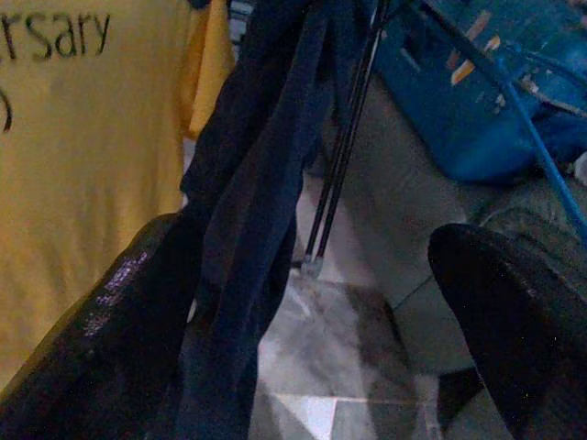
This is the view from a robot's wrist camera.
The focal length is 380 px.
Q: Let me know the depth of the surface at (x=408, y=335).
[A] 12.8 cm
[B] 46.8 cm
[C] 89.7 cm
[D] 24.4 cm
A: [C] 89.7 cm
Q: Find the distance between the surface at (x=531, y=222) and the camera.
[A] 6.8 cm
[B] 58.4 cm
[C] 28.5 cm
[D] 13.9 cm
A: [B] 58.4 cm
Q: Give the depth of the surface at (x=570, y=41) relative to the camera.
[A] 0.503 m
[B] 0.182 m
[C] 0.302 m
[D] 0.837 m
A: [A] 0.503 m
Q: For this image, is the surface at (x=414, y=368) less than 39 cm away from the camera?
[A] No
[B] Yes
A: [A] No
